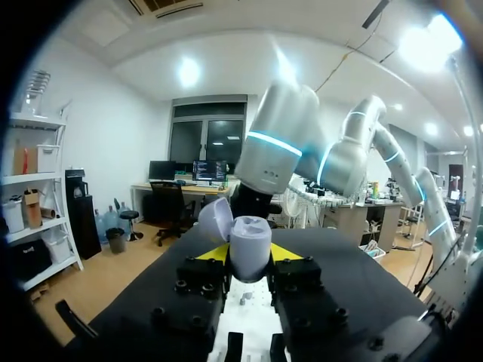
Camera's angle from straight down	86 deg
